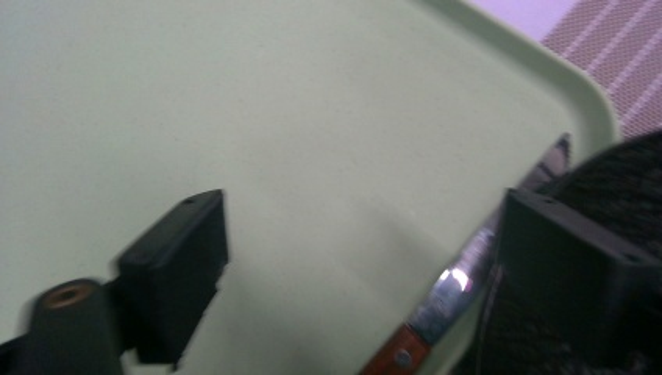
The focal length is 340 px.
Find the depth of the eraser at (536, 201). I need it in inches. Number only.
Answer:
not in view
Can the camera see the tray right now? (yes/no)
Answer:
yes
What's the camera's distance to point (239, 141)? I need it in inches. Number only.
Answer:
6.4
